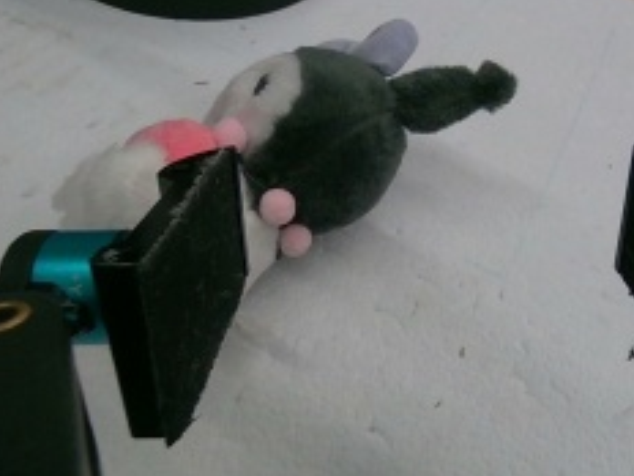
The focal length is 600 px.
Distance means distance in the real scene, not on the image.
A straight line from the point at [348, 376] to the point at [629, 261] would be 0.09 m long.
The point at [381, 329] is at a depth of 0.18 m.
Out of the point at [15, 367] and the point at [348, 376], closest to the camera is the point at [15, 367].
Of the point at [427, 187] and the point at [195, 244], the camera is farther from the point at [427, 187].
The point at [381, 329] and the point at [427, 187] sit about 0.07 m from each other.
The depth at the point at [370, 419] is 0.17 m.
